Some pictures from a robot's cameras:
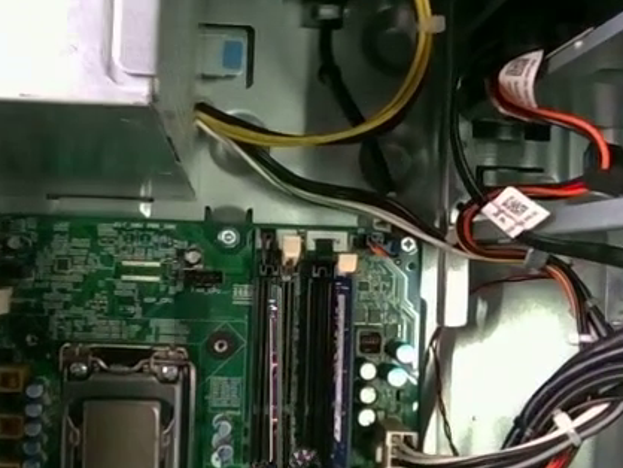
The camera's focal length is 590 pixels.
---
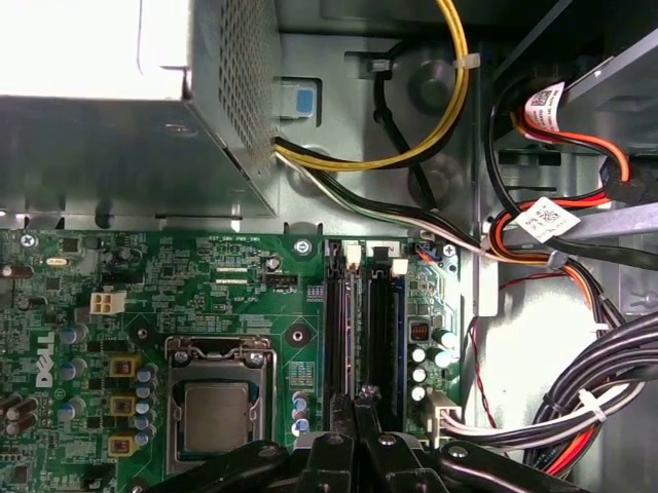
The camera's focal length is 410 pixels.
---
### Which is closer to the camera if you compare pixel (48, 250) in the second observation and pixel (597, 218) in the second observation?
pixel (597, 218) in the second observation

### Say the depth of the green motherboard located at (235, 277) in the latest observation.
20.0 cm

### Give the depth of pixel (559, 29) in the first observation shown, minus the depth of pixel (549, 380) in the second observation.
-3.1 cm

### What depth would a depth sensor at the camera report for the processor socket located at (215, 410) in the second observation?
19.1 cm

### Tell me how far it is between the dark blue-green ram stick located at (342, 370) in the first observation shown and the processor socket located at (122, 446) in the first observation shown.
8.9 cm

